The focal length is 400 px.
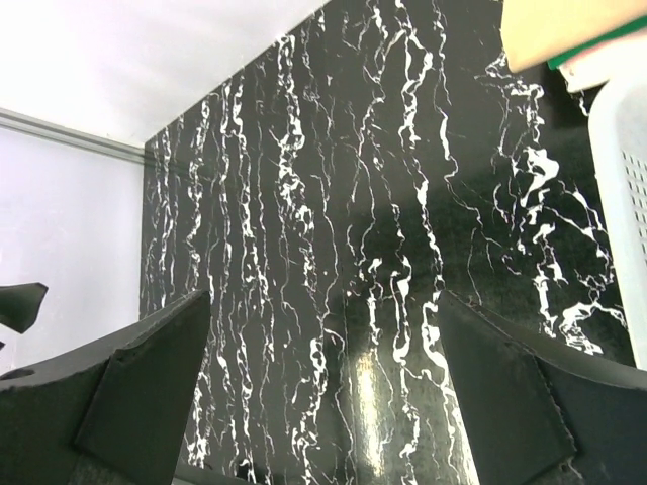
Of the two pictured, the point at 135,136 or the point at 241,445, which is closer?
the point at 241,445

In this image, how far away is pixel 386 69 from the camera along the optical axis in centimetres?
51.0

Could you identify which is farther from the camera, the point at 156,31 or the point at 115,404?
the point at 156,31

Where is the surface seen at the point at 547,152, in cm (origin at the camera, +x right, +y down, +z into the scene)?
(20.9, -9.0, 37.2)

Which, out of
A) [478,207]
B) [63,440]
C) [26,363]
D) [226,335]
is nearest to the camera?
[63,440]

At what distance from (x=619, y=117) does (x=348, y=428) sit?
0.417 m

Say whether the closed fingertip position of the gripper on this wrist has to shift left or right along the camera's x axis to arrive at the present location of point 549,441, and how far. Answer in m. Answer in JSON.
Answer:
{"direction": "right", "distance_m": 0.044}

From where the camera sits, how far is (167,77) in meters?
0.749

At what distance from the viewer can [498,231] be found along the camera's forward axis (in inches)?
15.49

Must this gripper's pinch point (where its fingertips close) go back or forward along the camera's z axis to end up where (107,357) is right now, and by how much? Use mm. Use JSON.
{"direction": "back", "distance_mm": 65}

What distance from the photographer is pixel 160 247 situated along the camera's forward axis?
859 millimetres

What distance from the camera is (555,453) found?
7.3 centimetres

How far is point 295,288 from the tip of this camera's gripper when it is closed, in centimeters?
42.5

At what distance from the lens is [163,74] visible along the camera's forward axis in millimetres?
739

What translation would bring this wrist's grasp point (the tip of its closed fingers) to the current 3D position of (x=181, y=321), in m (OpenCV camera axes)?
(-0.042, 0.003, -0.031)

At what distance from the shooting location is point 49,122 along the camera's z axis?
853 millimetres

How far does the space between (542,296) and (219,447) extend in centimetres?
54.6

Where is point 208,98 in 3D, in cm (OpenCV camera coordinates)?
(-24.1, -30.1, 79.9)

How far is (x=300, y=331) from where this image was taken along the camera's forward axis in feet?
1.819

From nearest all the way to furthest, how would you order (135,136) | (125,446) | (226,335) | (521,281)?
(125,446)
(521,281)
(226,335)
(135,136)

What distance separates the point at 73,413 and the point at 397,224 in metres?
0.426

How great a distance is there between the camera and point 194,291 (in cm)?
74.6

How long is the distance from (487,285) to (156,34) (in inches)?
25.11

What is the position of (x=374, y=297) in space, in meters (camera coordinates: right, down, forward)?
(0.057, 0.062, 0.481)

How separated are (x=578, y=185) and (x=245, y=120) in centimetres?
53.9

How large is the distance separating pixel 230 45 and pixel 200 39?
0.165 ft
